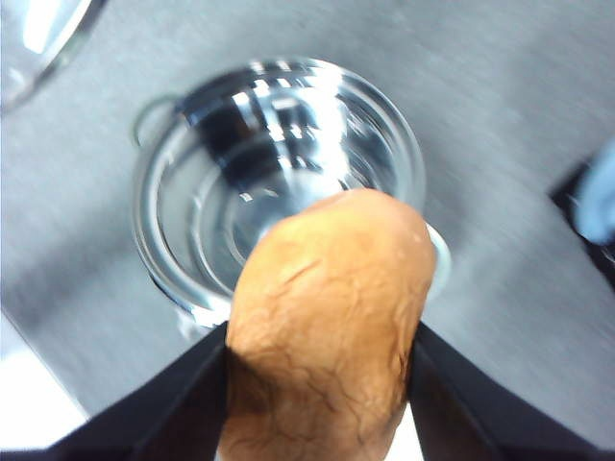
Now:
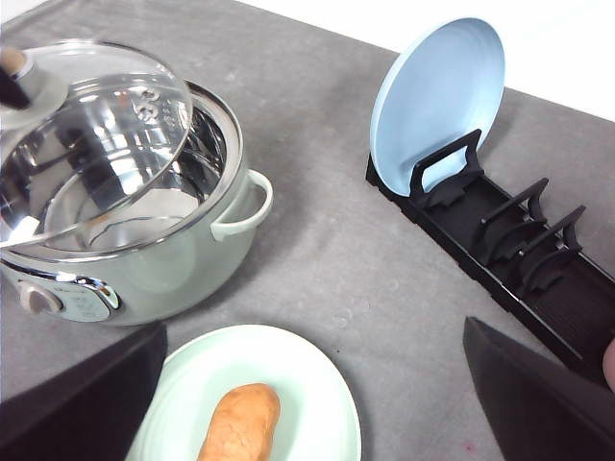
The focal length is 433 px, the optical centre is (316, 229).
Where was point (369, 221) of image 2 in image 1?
[542, 257]
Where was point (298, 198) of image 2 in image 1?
[459, 209]
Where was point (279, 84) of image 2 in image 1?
[457, 34]
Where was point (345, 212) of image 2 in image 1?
[514, 240]
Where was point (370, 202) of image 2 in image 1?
[548, 230]
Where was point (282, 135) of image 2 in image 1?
[452, 115]
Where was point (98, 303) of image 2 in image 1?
hidden
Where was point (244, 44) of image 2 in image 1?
out of view
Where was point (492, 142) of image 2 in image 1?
out of view
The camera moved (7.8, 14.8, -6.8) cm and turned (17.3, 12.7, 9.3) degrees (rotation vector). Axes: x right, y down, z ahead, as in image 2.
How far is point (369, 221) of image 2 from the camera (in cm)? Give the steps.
Match in image 1: (542, 257)
Lens distortion: small
Without the rotation = (542, 257) rotated by (-17.3, -12.7, -9.3) degrees = (451, 357)
Parallax in y = 357 − 221 = 136 px
Pixels from centre = 357 − 229 = 128 px
Depth = (focal length × move down − pixels from centre × move ahead) ÷ parallax = (433 × 14.8 − 128 × (-6.8)) ÷ 136 = (6408.4 − (-870.4)) ÷ 136 = 7278.8 ÷ 136 = 53.5 cm
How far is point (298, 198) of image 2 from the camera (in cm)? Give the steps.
Match in image 1: (459, 209)
Lens distortion: small
Without the rotation = (459, 209) rotated by (-17.3, -12.7, -9.3) degrees = (366, 325)
Parallax in y = 325 − 198 = 127 px
Pixels from centre = 325 − 229 = 96 px
Depth = (focal length × move down − pixels from centre × move ahead) ÷ parallax = (433 × 14.8 − 96 × (-6.8)) ÷ 127 = (6408.4 − (-652.8)) ÷ 127 = 7061.2 ÷ 127 = 55.6 cm
